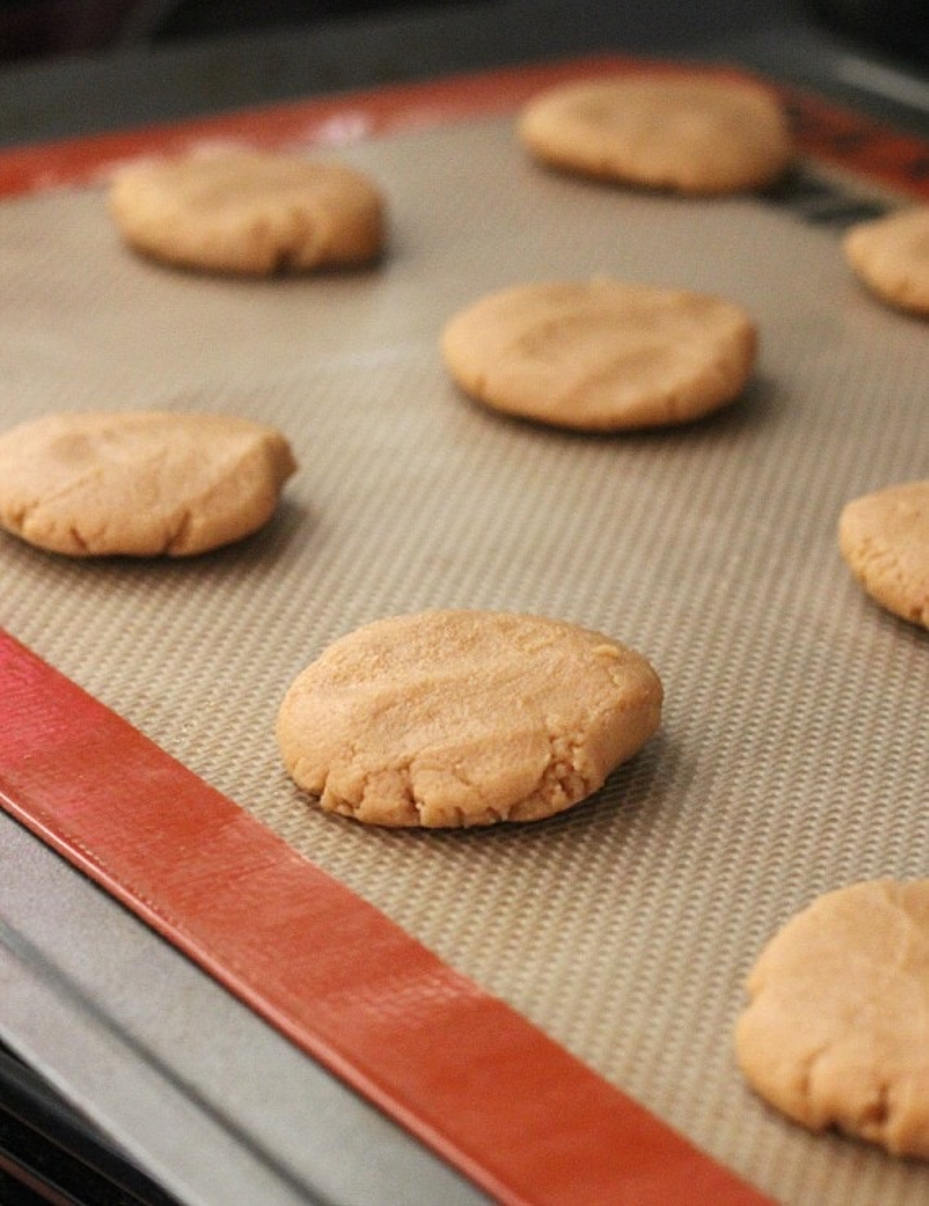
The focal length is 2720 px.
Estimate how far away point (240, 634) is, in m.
0.493
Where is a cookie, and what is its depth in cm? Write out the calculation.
Pixel: (463, 717)
Edge pixels: (277, 737), (659, 701)
Span in pixels = sqrt((659 - 277)^2 + (737 - 701)^2) = 384 px
Actual span: about 6.3 cm
Depth = focal length * actual span / span in pixels = 2720 * 6.3 / 384 = 44.6 cm
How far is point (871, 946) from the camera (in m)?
0.397
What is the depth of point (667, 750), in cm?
46.2
